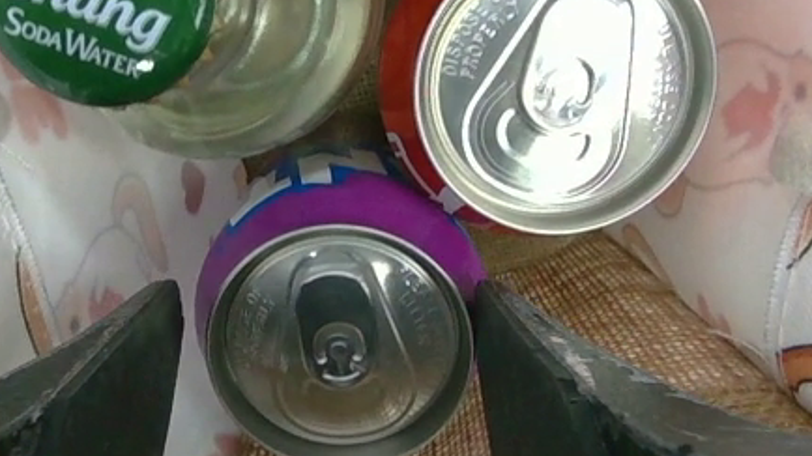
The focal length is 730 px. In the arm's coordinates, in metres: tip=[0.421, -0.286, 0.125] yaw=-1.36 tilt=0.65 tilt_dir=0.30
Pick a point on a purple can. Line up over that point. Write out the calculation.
Purple can: pixel (339, 346)
Where the gripper would land: (323, 288)
Error right in the image ≈ 0.004 m
Error up in the image ≈ -0.003 m
Image right, in the arm's axes = (cos(yaw), sin(yaw)) = (cos(-1.36), sin(-1.36)) = (0.209, -0.978)
Image up, in the arm's axes = (-sin(yaw), cos(yaw)) = (0.978, 0.209)
Move = error right × image right + error up × image up = 0.004 × (0.209, -0.978) + (-0.003) × (0.978, 0.209) = (-0.002, -0.005) m
Goal = tip + move = (0.421, -0.286) + (-0.002, -0.005) = (0.419, -0.291) m
Distance to move = √((-0.002)² + (-0.005)²) = 0.005 m
Lined up before the move (within 0.02 m)? 0.005 < 0.02, so yes
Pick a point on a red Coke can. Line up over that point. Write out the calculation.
Red Coke can: pixel (564, 81)
Where the gripper would land: (323, 288)
Error right in the image ≈ 0.042 m
Error up in the image ≈ 0.043 m
Image right, in the arm's axes = (cos(yaw), sin(yaw)) = (cos(-1.36), sin(-1.36)) = (0.209, -0.978)
Image up, in the arm's axes = (-sin(yaw), cos(yaw)) = (0.978, 0.209)
Move = error right × image right + error up × image up = 0.042 × (0.209, -0.978) + 0.043 × (0.978, 0.209) = (0.051, -0.032) m
Goal = tip + move = (0.421, -0.286) + (0.051, -0.032) = (0.472, -0.318) m
Distance to move = √(0.051² + (-0.032)²) = 0.060 m
Lined up before the move (within 0.02 m)? 0.060 ≥ 0.02, so no
